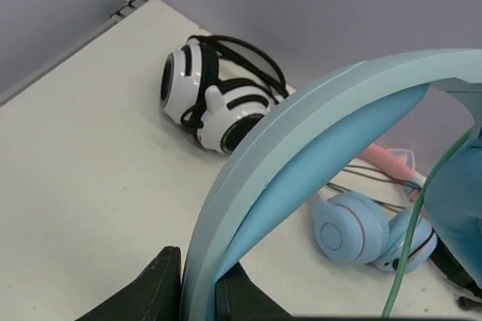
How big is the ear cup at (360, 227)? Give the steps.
Real span: about 8.0 cm
Opposite edges: (314, 227), (387, 227)
Span in the image = 387 - 314 = 73 px
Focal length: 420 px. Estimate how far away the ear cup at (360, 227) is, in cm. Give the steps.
Distance = focal length * real span / span in the image = 420 * 8.0 / 73 = 46.0 cm
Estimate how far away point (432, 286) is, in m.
0.53
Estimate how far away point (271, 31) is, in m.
0.58
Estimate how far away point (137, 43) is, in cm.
59.0
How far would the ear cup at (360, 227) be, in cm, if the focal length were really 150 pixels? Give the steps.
Distance = focal length * real span / span in the image = 150 * 8.0 / 73 = 16.4 cm
